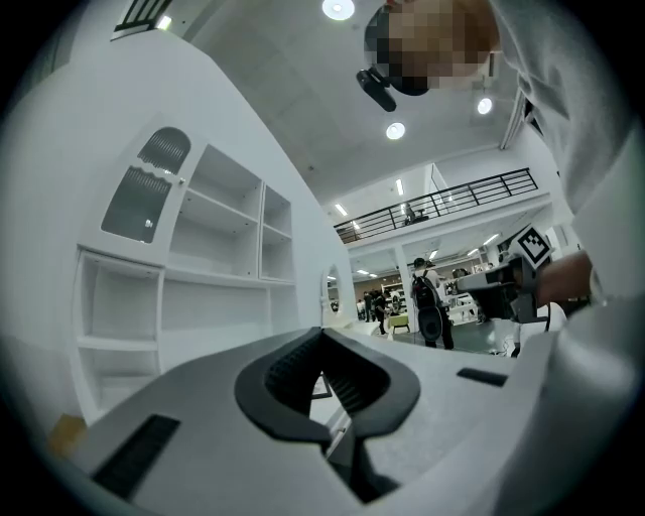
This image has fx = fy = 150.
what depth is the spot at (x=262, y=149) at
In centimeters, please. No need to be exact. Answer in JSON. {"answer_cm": 132}
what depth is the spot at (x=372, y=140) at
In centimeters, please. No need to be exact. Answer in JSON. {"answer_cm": 400}
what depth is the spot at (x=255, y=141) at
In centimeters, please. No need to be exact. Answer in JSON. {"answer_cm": 124}
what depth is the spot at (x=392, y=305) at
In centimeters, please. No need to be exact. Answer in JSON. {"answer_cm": 524}
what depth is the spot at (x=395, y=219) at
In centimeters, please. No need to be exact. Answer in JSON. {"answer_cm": 450}
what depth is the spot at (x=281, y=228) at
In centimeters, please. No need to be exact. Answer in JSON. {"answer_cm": 110}
